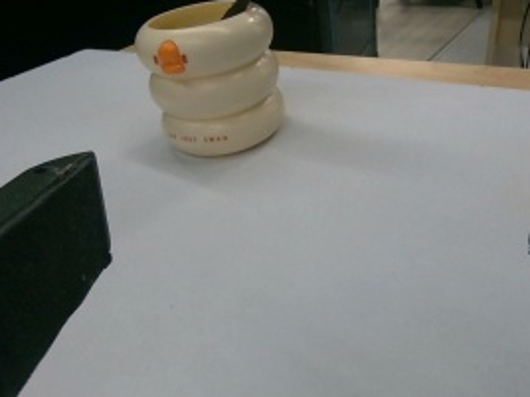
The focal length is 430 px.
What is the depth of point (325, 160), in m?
0.314
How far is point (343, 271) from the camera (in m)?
0.222
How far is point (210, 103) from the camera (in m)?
0.307
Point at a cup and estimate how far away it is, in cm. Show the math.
Pixel: (210, 78)
Opposite edges: (152, 89), (278, 68)
Apparent size = √((278 − 152)² + (89 − 68)²) = 128 px
True size ≈ 9.6 cm
Distance from the camera = focal length × true size / apparent size = 430 × 9.6 / 128 = 32.2 cm
